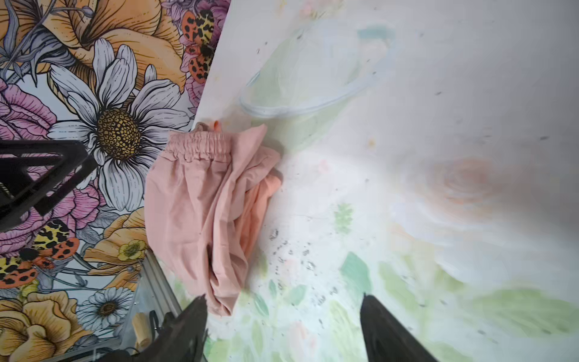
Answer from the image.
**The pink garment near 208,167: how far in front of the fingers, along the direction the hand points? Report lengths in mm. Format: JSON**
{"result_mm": 204}

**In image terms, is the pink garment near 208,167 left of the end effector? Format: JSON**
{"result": true}

